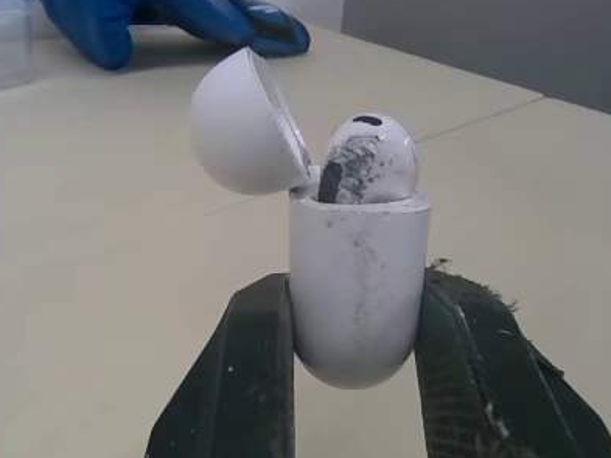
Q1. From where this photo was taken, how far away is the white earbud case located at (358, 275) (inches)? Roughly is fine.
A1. It's 3 inches away.

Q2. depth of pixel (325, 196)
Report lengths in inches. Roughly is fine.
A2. Around 3 inches.

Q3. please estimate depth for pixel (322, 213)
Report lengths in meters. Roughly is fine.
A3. Maybe 0.08 meters.

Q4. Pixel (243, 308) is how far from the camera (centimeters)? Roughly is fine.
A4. Pixel (243, 308) sits about 8 centimeters away.

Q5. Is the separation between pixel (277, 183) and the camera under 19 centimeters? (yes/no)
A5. Yes.

